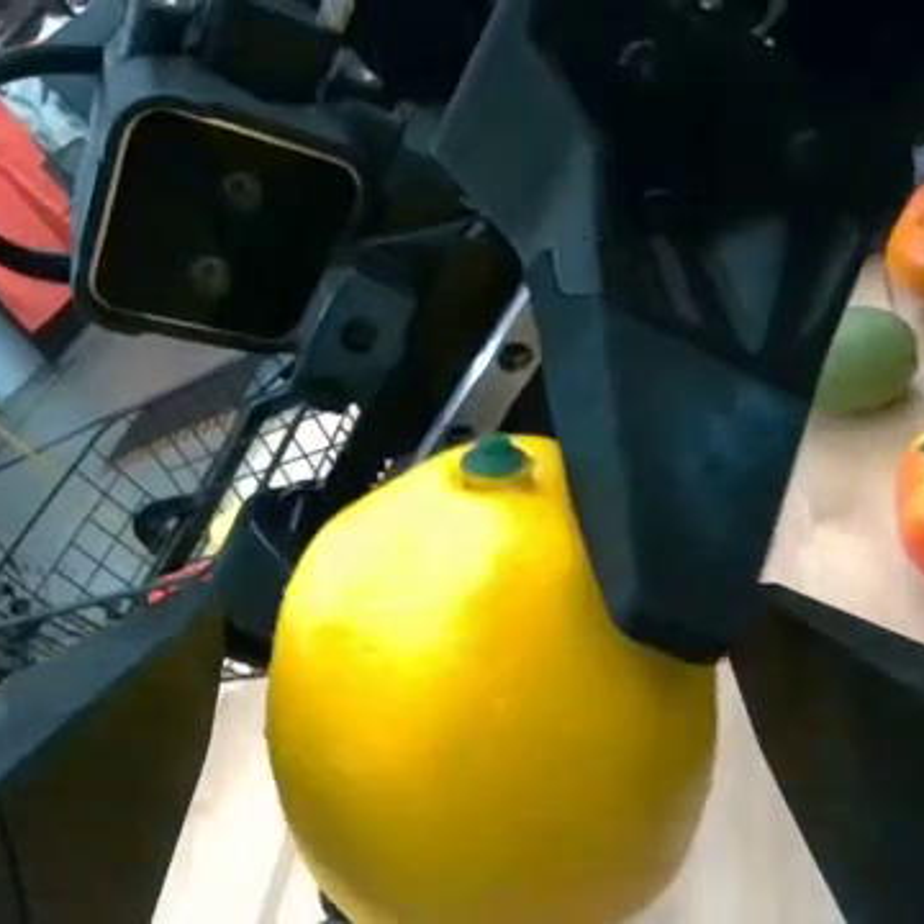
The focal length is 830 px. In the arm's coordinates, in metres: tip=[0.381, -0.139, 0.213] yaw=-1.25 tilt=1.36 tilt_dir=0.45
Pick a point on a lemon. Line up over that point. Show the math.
Lemon: pixel (473, 671)
Where the gripper would land: (481, 615)
Error right in the picture ≈ 0.007 m
Error up in the picture ≈ -0.028 m
Picture right, in the arm's axes = (cos(yaw), sin(yaw)) = (cos(-1.25), sin(-1.25)) = (0.315, -0.949)
Picture up, in the arm's axes = (-sin(yaw), cos(yaw)) = (0.949, 0.315)
Move = error right × picture right + error up × picture up = 0.007 × (0.315, -0.949) + (-0.028) × (0.949, 0.315) = (-0.024, -0.015) m
New position = tip + move = (0.381, -0.139) + (-0.024, -0.015) = (0.357, -0.154) m
Distance to move = √((-0.024)² + (-0.015)²) = 0.028 m
Lined up to begin with (within 0.02 m)? 0.028 ≥ 0.02, so no
